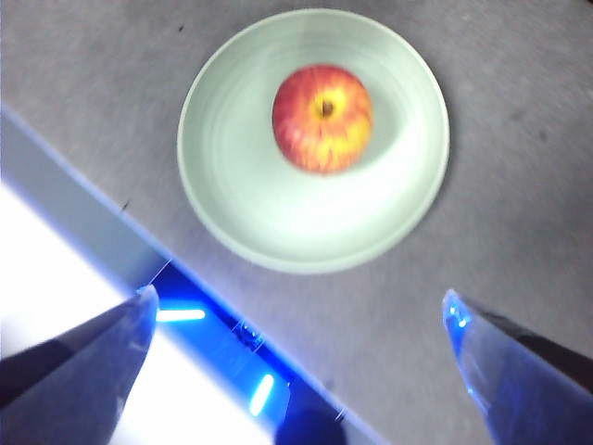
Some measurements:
**Question:** If the pale green round were shoved sideways into the apple, which side of the pale green round would take the hit, right or left, as the camera sees it?
**Answer:** right

**Question:** Tap the apple on its side farthest from the pale green round. Does it scoot right or left as the camera sees it?
**Answer:** left

